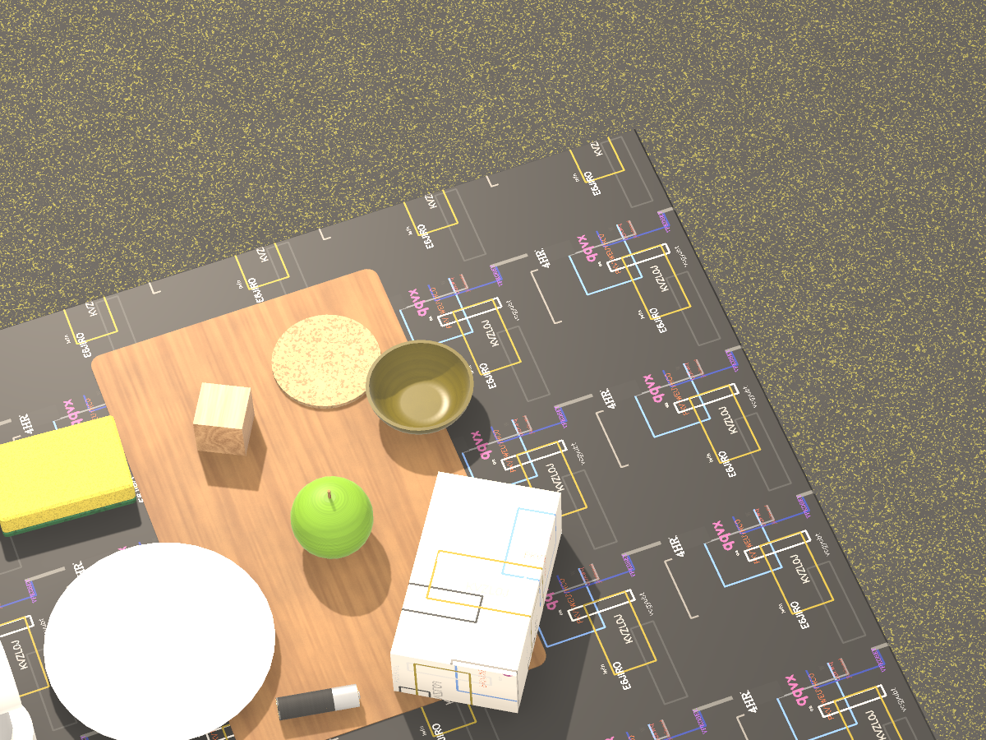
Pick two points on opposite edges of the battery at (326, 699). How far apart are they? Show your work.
Physical size ~ 6.6 cm
Endpoints: (277, 709), (359, 694)
Apparent size = sqrt((359 - 277)**2 + (709 - 694)**2) = 83 px
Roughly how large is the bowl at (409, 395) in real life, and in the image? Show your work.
Physical size ~ 8.5 cm
Endpoints: (383, 422), (455, 350)
Apparent size = sqrt((455 - 383)**2 + (422 - 350)**2) = 102 px
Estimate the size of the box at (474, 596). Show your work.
Physical size ~ 18.2 cm
Endpoints: (450, 700), (502, 482)
Apparent size = sqrt((502 - 450)**2 + (700 - 482)**2) = 224 px
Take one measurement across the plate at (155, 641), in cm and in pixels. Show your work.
Physical size ~ 18.4 cm
Endpoints: (44, 641), (274, 641)
Apparent size = 274 - 44 = 230 px
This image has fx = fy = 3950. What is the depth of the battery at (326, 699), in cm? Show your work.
Depth = focal length * physical size / apparent size = 3950 * 6.6 / 83 = 314.1 cm
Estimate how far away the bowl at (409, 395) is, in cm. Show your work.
Depth = focal length * physical size / apparent size = 3950 * 8.5 / 102 = 329.2 cm
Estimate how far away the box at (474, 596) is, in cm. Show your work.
Depth = focal length * physical size / apparent size = 3950 * 18.2 / 224 = 320.9 cm
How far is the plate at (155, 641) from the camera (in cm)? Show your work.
Depth = focal length * physical size / apparent size = 3950 * 18.4 / 230 = 316.0 cm
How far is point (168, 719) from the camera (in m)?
3.124
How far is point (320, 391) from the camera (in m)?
3.299
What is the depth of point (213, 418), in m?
3.243
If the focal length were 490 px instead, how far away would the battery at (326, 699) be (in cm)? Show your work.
Depth = focal length * physical size / apparent size = 490 * 6.6 / 83 = 39.0 cm
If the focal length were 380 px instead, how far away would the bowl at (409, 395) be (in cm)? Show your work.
Depth = focal length * physical size / apparent size = 380 * 8.5 / 102 = 31.7 cm
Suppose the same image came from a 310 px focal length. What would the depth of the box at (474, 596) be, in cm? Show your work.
Depth = focal length * physical size / apparent size = 310 * 18.2 / 224 = 25.2 cm
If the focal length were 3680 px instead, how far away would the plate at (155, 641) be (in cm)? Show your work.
Depth = focal length * physical size / apparent size = 3680 * 18.4 / 230 = 294.4 cm
